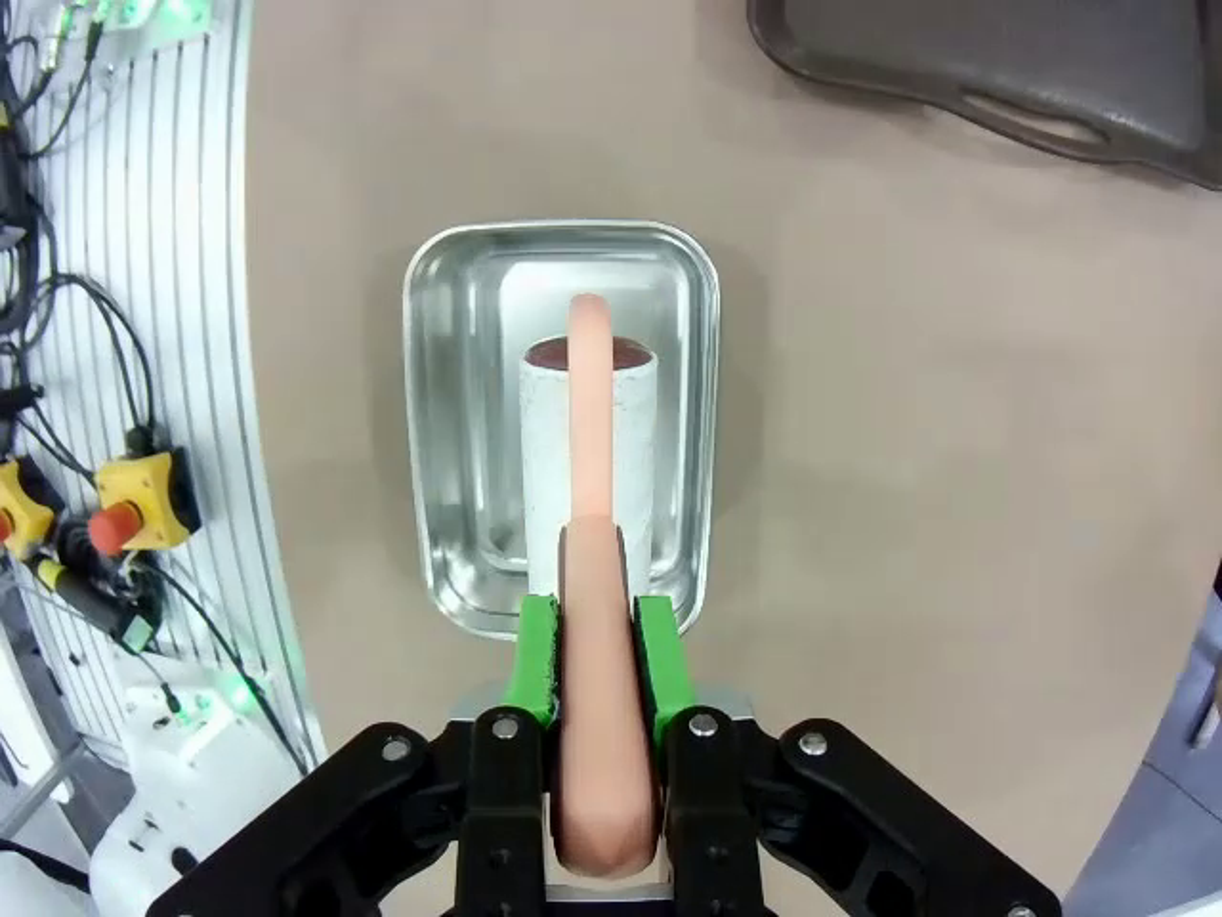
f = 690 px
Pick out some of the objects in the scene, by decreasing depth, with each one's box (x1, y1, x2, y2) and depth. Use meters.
- silver metal tray: [405, 222, 720, 638]; 0.318 m
- white cylinder: [519, 338, 657, 598]; 0.197 m

